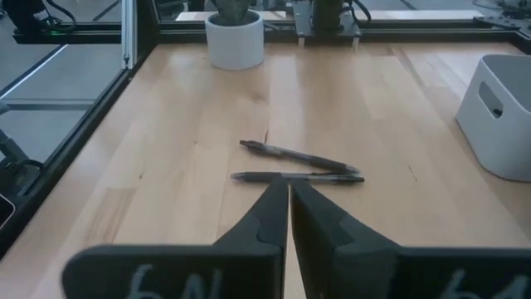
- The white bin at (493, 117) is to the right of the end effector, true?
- yep
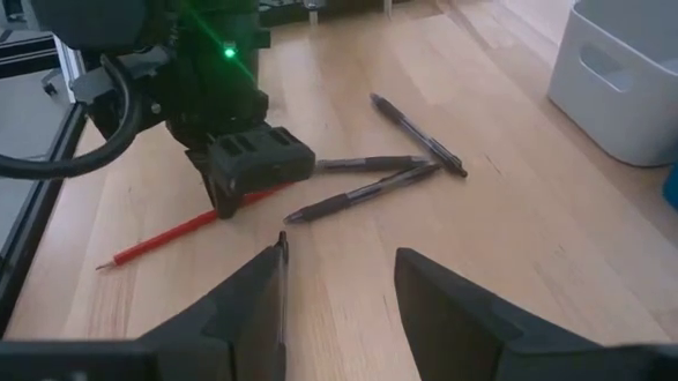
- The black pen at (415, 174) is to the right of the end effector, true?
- yep
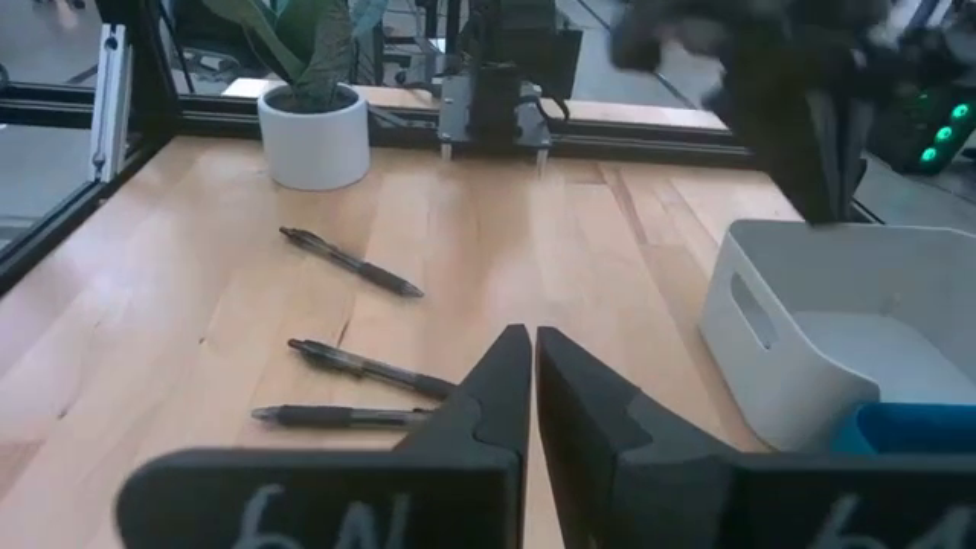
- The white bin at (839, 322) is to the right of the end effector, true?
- yep
